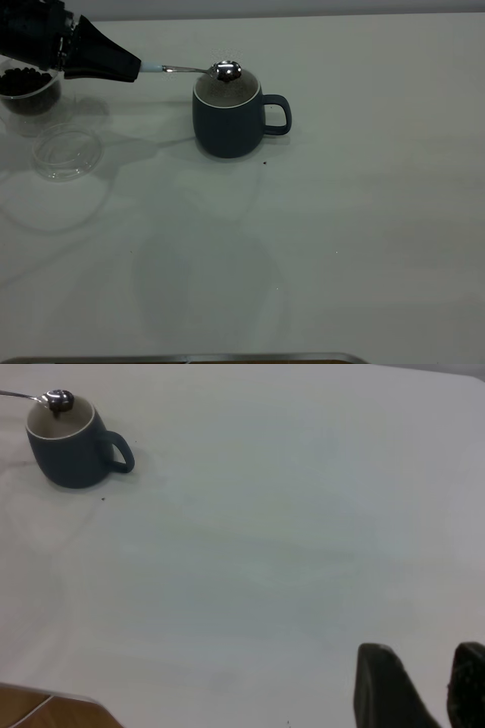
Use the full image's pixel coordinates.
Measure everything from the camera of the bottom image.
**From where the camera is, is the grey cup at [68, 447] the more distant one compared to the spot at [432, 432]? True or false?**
False

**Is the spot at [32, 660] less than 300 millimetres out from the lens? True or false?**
False

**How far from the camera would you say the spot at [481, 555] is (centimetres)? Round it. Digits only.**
53

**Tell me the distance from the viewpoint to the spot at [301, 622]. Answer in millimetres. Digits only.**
490

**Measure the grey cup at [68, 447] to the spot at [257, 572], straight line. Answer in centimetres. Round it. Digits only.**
25

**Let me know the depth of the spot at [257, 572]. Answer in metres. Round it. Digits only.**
0.52

